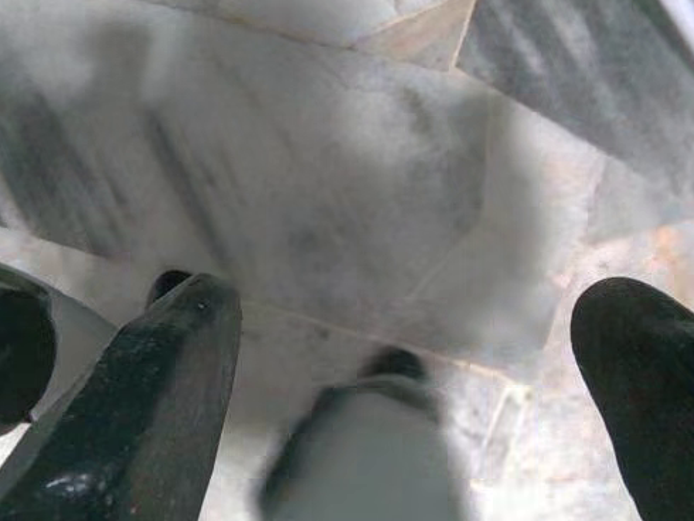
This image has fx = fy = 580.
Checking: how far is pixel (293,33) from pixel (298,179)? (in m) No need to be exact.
0.17
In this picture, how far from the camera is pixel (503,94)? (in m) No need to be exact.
0.65
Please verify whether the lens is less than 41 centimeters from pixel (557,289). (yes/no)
no
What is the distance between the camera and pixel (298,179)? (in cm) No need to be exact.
66
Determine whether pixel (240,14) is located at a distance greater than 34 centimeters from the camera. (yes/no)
yes
